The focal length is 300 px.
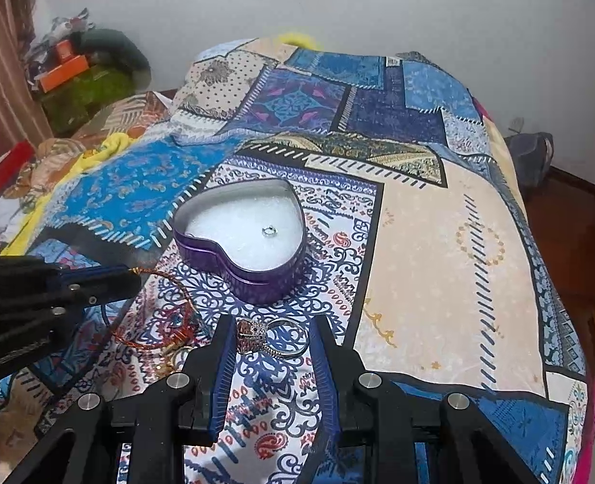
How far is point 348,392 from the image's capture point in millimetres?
76

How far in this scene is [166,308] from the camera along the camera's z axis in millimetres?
188

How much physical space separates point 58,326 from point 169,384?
75 millimetres

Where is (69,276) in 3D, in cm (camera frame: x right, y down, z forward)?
(-13.5, 2.0, 13.8)

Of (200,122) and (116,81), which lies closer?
(200,122)

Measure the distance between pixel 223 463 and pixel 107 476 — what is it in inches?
3.62

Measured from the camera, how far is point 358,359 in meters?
0.093

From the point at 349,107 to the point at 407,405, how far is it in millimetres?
578

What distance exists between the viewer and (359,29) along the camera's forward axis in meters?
1.105

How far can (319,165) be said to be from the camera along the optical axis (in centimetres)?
31.0

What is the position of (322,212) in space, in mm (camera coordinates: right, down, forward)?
(22, -26, 263)

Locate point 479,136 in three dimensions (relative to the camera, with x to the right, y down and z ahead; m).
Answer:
(0.381, -0.218, 0.504)

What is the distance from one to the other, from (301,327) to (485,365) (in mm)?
132

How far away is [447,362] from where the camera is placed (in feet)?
0.540

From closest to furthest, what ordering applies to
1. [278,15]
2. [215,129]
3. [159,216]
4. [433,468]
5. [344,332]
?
[433,468]
[344,332]
[159,216]
[215,129]
[278,15]

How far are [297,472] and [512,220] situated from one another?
0.319m

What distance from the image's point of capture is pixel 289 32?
1.180m

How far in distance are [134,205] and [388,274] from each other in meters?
0.259

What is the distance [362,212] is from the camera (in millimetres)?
263

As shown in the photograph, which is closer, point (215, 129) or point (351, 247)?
point (351, 247)

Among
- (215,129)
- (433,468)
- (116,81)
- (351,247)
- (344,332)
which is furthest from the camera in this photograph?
(116,81)

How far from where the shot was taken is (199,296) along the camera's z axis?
0.197m

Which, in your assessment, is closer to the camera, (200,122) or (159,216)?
(159,216)
